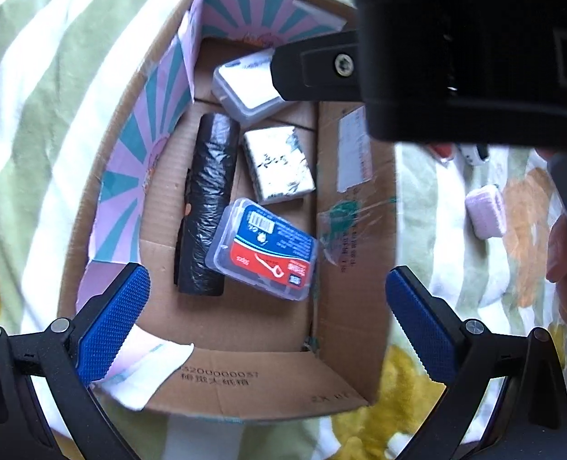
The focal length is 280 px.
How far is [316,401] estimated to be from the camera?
0.142 metres

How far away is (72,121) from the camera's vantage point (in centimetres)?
16.6

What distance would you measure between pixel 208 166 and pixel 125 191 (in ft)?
0.231

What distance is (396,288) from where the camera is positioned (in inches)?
4.12

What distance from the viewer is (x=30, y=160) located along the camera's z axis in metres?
0.151

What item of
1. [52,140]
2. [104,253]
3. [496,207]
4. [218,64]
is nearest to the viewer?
[104,253]

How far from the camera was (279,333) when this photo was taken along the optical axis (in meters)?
0.209

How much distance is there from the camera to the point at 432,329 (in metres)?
0.076

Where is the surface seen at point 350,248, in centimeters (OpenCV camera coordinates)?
(4.6, 1.3, 18.9)

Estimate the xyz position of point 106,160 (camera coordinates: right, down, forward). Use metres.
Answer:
(-0.080, -0.030, 0.107)

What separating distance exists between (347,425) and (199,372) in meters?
0.157

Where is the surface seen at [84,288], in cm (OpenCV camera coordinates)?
(-8.7, 2.9, 10.1)

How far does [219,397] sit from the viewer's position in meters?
0.132

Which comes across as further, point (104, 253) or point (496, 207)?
point (496, 207)

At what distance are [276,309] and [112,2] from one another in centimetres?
32.8

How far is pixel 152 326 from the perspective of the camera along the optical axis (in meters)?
0.176

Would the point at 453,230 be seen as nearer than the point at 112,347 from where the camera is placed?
No

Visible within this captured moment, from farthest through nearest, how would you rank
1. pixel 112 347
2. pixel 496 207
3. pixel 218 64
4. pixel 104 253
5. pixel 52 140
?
pixel 496 207, pixel 218 64, pixel 52 140, pixel 104 253, pixel 112 347

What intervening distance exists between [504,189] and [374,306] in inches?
13.71

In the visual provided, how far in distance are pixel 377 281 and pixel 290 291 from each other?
61 mm

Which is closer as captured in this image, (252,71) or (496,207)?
(252,71)

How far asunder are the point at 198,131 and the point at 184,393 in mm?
178

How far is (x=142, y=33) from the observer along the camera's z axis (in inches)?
7.35
